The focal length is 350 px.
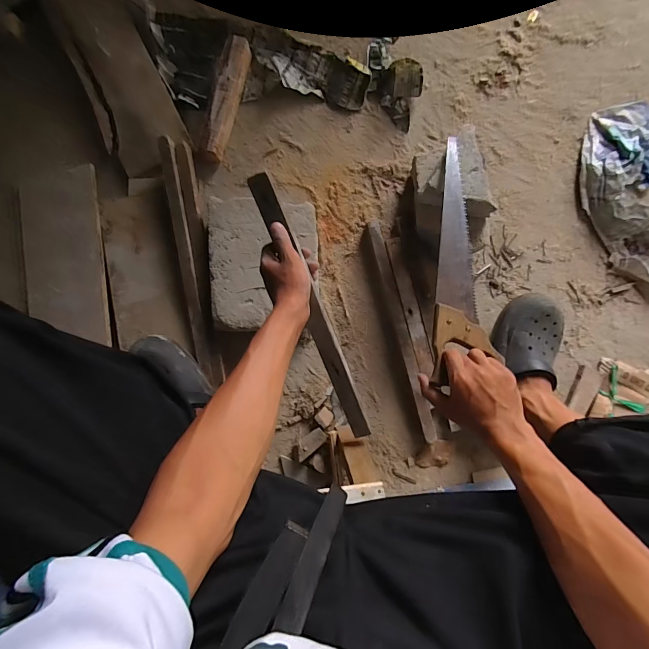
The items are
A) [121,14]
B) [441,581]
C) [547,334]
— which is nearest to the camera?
[441,581]

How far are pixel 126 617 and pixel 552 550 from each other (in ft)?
1.096

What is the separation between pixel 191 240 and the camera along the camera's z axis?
681mm

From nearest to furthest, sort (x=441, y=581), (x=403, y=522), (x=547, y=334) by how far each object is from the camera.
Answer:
(x=441, y=581)
(x=403, y=522)
(x=547, y=334)

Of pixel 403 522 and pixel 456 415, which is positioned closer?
pixel 403 522

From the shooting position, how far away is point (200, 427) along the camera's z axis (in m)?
0.328

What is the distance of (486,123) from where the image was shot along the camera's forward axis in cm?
73.7

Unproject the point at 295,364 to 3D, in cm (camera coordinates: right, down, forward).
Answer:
(-6.0, 8.0, 71.6)

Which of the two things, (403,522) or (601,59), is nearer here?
(403,522)

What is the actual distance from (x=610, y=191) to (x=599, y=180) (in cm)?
3.1

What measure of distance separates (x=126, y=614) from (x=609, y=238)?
925mm

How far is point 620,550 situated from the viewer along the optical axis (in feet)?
0.882

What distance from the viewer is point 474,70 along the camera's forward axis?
29.12 inches

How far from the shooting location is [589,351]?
70.7cm

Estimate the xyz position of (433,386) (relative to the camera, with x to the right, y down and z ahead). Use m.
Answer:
(0.150, 0.086, 0.486)

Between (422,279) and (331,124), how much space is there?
0.381 meters

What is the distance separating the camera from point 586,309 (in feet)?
2.345

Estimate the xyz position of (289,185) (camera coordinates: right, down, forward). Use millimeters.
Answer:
(-72, -289, 735)

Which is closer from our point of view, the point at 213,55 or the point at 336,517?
the point at 336,517

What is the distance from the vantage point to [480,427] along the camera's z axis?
1.427 feet

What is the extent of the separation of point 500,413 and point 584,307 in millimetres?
448

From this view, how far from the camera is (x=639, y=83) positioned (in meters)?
0.741

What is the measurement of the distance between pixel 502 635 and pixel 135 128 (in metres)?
0.955
